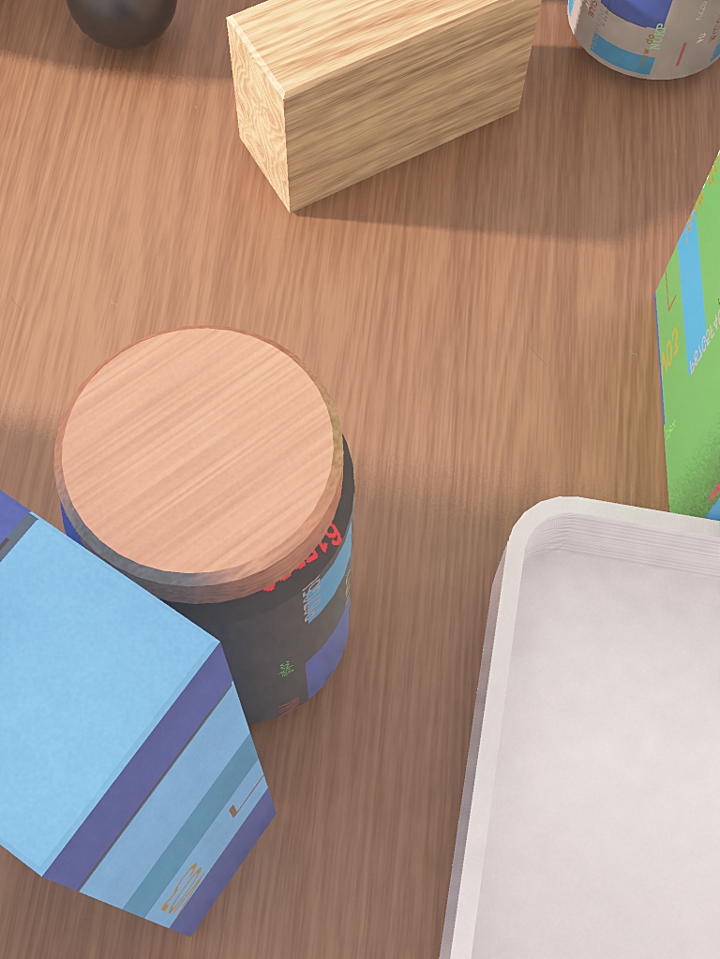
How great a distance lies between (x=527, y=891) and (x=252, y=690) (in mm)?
94

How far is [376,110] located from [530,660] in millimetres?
183

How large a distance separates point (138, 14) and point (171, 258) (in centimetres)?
8.8

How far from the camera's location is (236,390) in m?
0.242

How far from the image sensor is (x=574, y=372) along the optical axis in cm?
38.5

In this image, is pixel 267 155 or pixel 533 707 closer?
pixel 533 707

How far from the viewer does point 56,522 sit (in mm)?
360

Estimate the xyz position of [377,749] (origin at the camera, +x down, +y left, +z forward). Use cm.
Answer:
(7.7, -0.5, 33.4)

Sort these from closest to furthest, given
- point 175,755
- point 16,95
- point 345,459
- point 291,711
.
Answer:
point 175,755
point 345,459
point 291,711
point 16,95

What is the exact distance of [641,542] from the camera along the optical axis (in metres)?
0.338

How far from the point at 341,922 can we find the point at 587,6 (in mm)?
317

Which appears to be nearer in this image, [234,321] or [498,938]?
[498,938]

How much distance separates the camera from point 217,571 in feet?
0.742

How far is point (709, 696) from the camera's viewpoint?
1.113 feet

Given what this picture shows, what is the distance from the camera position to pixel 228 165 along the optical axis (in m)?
0.416

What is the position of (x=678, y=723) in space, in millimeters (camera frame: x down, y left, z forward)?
(70, -91, 336)

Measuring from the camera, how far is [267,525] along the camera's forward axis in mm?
230
